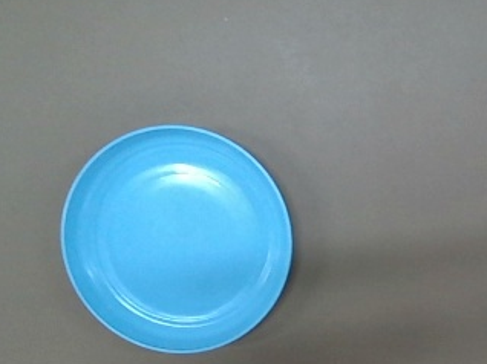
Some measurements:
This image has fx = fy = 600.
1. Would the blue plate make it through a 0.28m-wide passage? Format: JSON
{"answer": true}
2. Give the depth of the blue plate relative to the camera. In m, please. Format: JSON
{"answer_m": 0.523}
